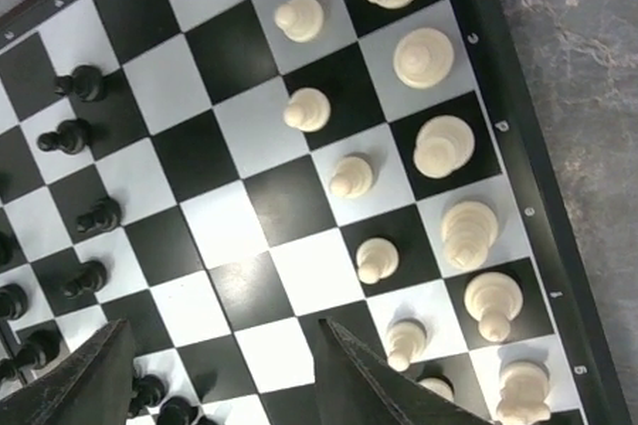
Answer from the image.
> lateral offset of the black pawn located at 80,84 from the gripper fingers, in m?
0.061 left
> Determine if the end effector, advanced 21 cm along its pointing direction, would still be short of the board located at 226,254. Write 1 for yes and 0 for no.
0
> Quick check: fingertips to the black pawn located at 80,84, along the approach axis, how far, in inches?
5.7
